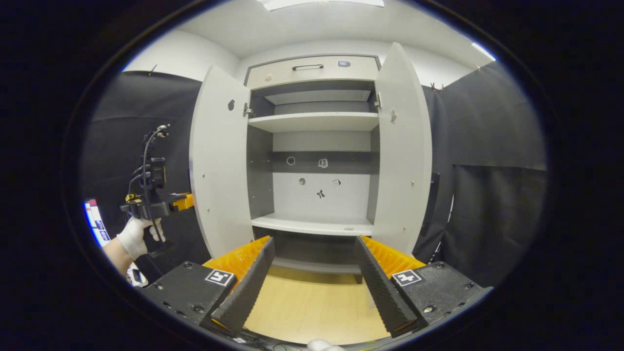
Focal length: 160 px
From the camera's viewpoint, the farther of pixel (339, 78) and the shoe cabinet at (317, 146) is the shoe cabinet at (317, 146).
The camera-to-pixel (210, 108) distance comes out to 33.8 cm.
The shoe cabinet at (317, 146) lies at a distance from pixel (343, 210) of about 43.3 cm.
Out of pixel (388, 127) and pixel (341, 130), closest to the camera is pixel (388, 127).
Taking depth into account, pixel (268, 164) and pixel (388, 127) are 63.1 cm apart.
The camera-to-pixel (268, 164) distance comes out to 81.6 cm.
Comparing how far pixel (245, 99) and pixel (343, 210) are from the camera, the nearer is pixel (245, 99).
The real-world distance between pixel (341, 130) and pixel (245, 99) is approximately 51.0 cm.
